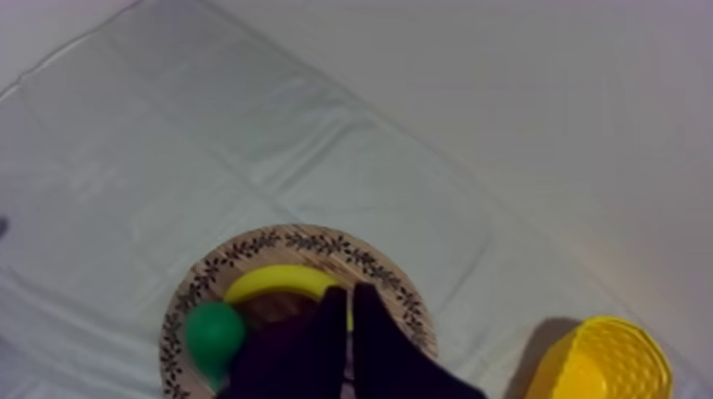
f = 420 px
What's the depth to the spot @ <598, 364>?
18.3 inches
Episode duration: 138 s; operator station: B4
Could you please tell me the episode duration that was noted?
138 s
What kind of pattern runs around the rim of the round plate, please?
A dark leafy pattern.
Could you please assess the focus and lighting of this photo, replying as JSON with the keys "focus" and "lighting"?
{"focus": "soft and slightly blurry", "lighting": "dim"}
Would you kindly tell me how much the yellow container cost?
Its price can't be told from the photo.
